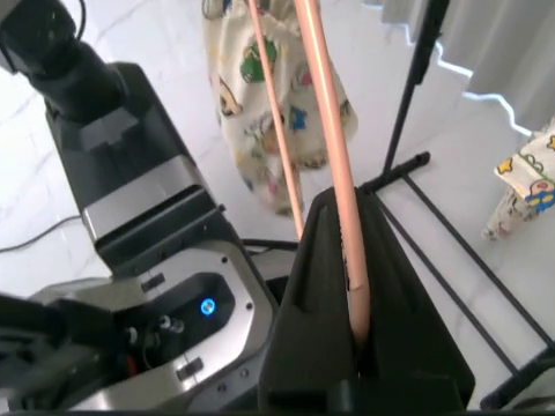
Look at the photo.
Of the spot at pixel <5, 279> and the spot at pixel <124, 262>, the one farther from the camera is the spot at pixel <5, 279>.
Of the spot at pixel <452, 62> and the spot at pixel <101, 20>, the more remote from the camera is the spot at pixel <101, 20>.
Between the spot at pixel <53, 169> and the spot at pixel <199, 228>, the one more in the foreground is the spot at pixel <199, 228>.
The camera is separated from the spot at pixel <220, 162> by 1.36 metres.
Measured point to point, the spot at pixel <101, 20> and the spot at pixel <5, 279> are 1.20 metres apart.
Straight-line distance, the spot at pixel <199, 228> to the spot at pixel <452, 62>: 1.47 metres.
